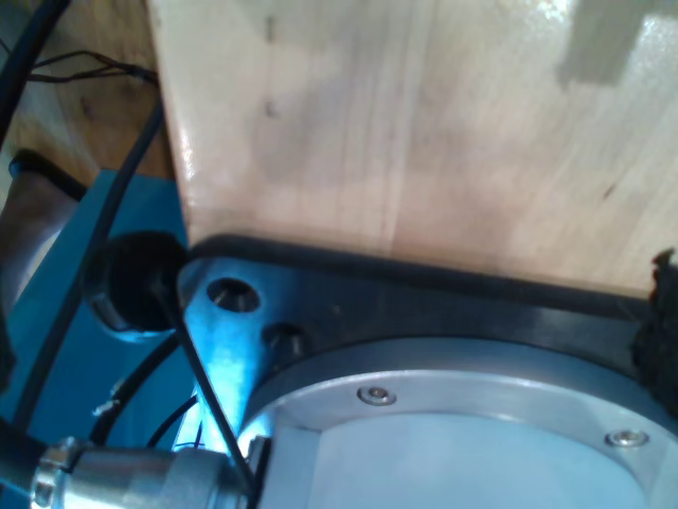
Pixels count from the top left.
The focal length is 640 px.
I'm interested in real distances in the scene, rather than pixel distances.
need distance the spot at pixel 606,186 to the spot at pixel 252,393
about 0.091 m
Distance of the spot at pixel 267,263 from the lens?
about 0.131 m
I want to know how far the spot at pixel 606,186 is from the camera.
about 0.110 m
